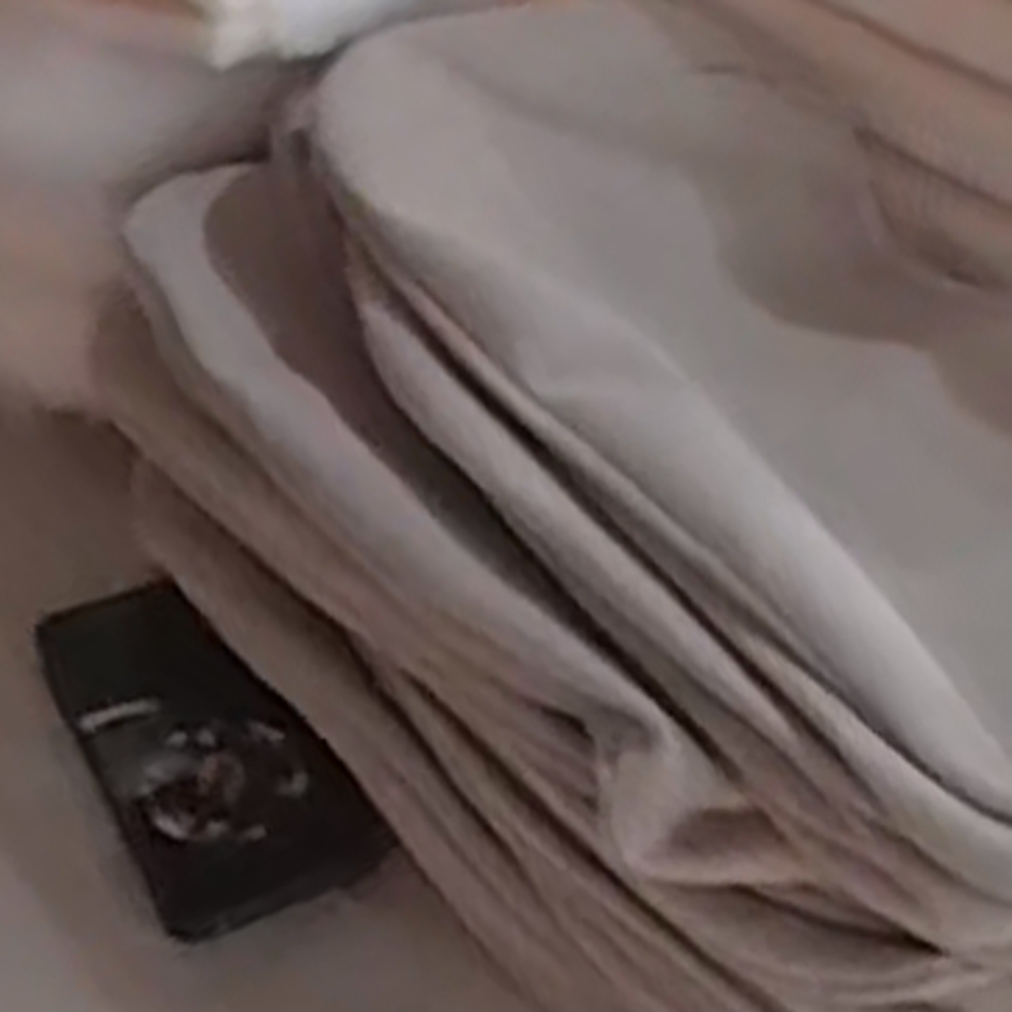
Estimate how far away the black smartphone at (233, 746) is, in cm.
73.5
